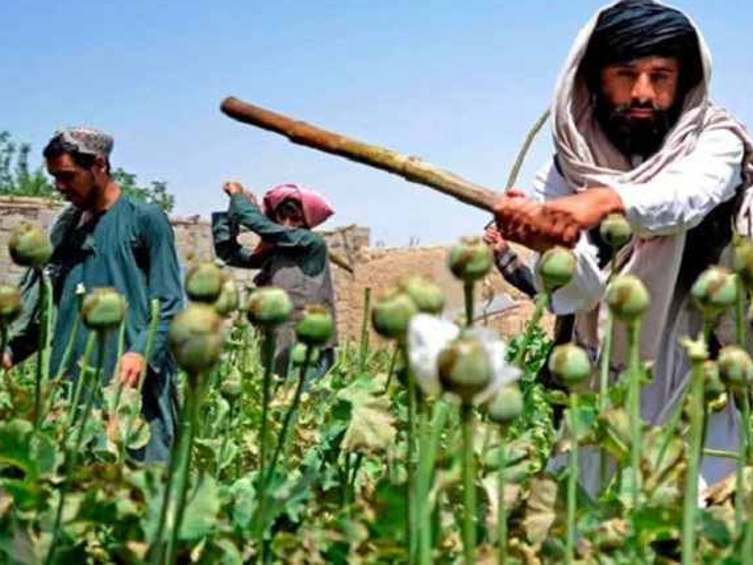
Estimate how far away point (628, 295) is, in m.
0.92
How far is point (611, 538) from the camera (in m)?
0.83
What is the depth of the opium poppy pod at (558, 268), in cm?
106.1
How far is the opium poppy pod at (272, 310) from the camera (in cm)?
91.5
